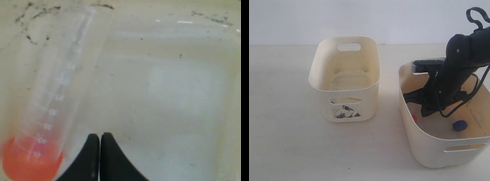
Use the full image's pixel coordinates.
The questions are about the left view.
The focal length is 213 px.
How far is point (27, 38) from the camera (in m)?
0.129
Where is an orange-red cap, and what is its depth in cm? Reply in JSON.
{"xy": [28, 166], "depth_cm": 11.7}
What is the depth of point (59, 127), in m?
0.140
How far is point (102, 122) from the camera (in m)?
0.136
